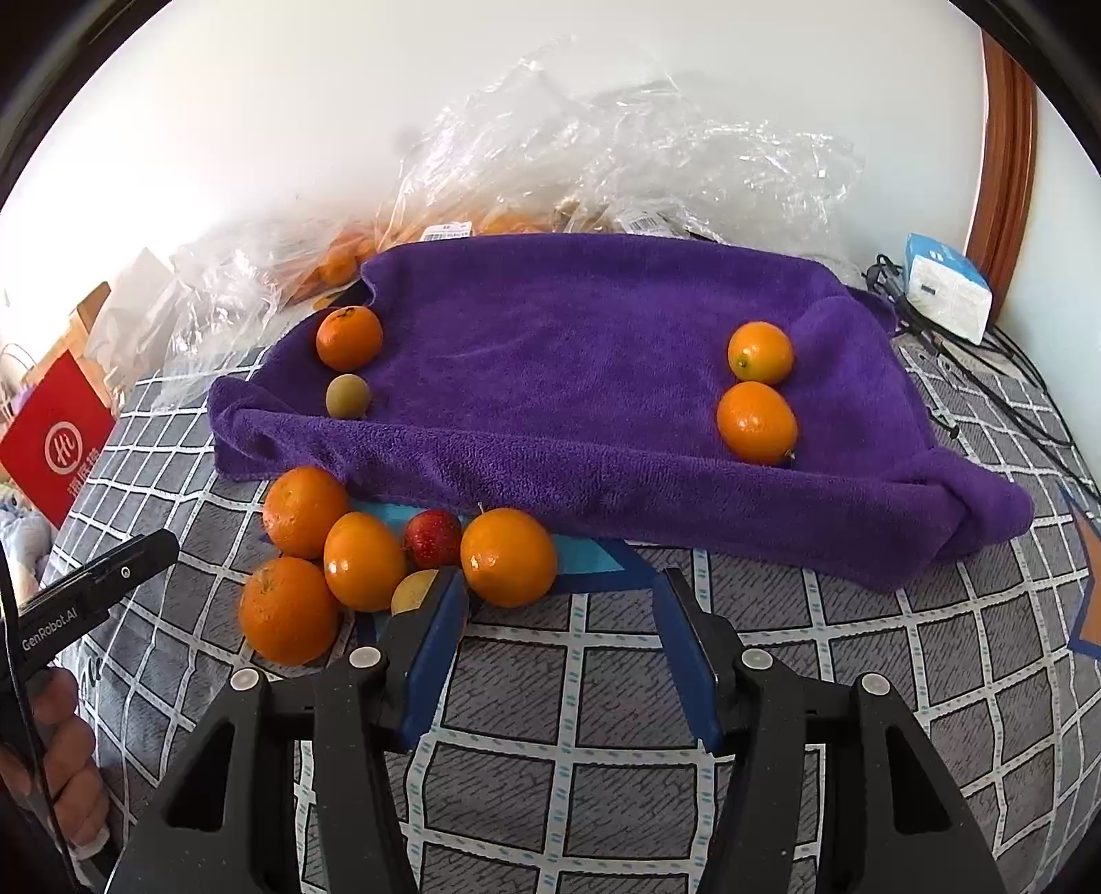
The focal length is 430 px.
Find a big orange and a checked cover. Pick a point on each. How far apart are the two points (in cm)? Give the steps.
Big orange: at (507, 555), depth ~ 12.6 cm
Checked cover: at (619, 688), depth ~ 11.7 cm
Difference across the image ~ 5.3 cm
Depth difference = 12.6 - 11.7 = 0.9 cm
Distance = sqrt(difference across the image**2 + depth difference**2) = sqrt(5.3**2 + 0.9**2) = 5.4 cm
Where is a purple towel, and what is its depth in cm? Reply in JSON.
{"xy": [565, 358], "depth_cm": 21.7}
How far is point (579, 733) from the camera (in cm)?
10.9
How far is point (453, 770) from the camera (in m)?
0.100
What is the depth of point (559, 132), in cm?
29.5
